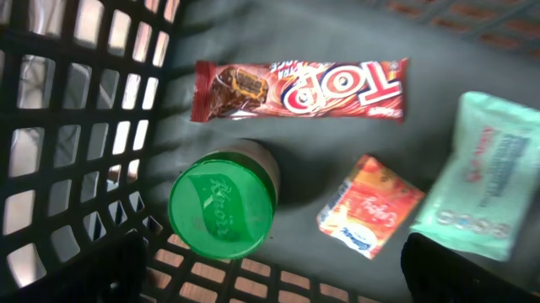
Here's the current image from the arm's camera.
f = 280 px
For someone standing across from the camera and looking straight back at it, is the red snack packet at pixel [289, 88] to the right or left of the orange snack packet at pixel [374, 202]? Right.
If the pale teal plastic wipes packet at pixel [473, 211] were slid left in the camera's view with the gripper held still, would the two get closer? Yes.
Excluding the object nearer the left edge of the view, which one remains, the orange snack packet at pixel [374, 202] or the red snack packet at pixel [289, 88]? The orange snack packet.
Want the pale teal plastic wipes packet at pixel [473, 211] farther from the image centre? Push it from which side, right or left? Left.
